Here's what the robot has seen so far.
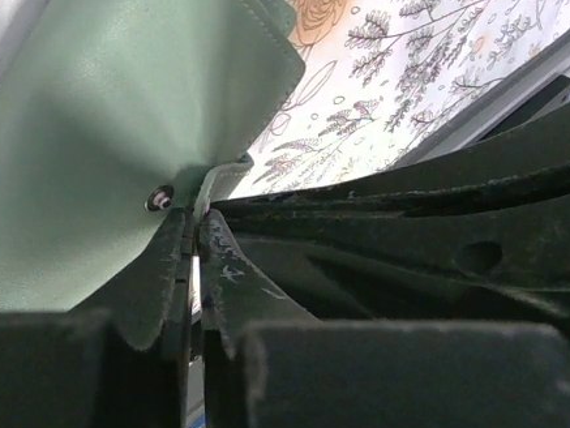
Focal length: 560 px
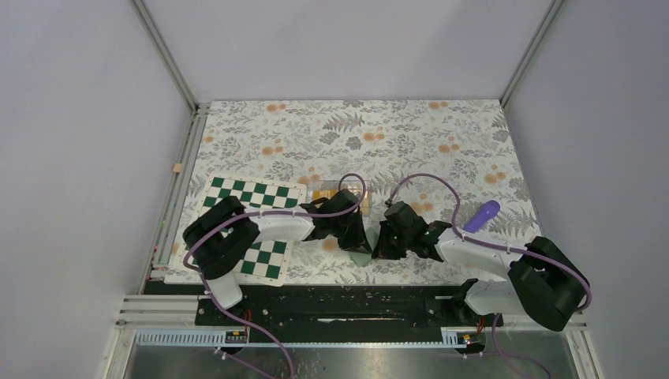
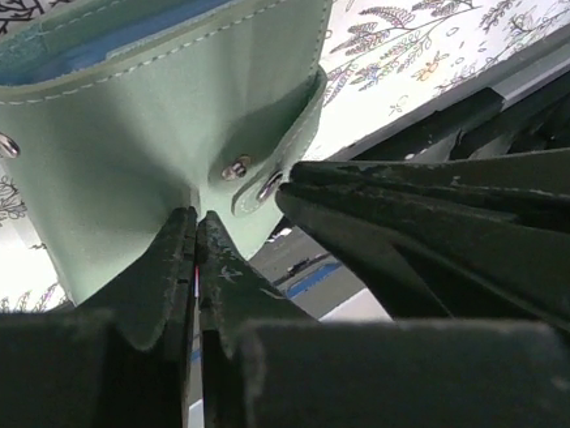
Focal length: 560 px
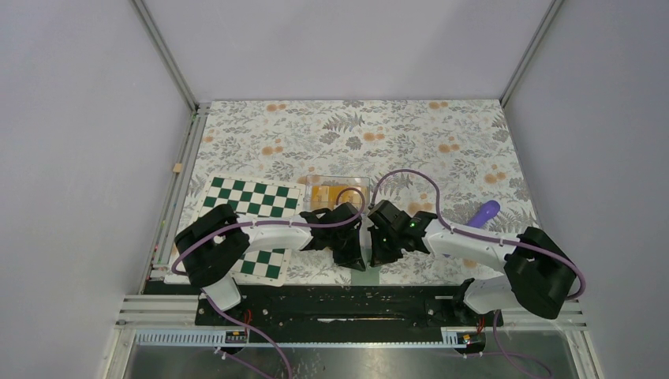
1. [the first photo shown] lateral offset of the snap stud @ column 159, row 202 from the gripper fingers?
0.009 metres to the left
